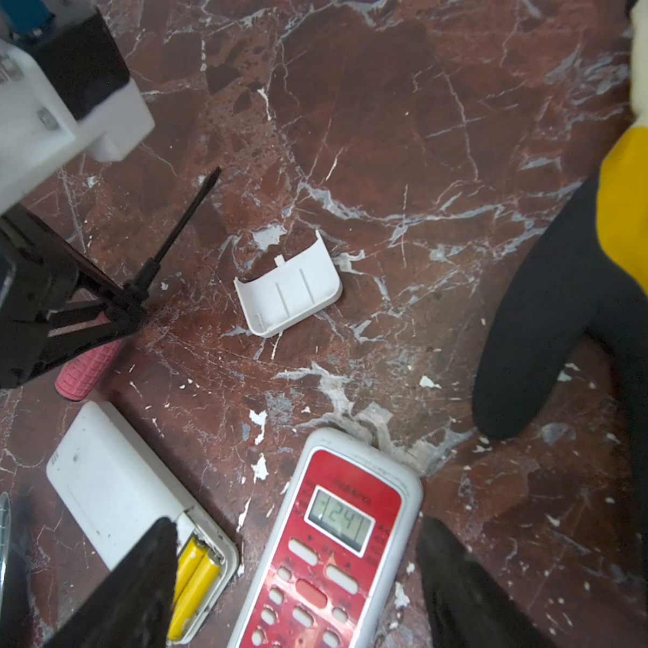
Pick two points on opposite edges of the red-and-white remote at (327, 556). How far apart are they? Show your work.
Actual span: about 5.4 cm
Opposite edges: (271, 534), (393, 582)
Span in the image = sqrt((393 - 271)^2 + (582 - 534)^2) = 131 px
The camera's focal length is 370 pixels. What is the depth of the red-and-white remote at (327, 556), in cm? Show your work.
Depth = focal length * actual span / span in the image = 370 * 5.4 / 131 = 15.3 cm
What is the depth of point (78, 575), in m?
0.222
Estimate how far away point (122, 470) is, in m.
0.203
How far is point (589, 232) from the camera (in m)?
0.141
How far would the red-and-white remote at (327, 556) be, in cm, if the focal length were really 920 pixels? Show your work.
Depth = focal length * actual span / span in the image = 920 * 5.4 / 131 = 37.9 cm
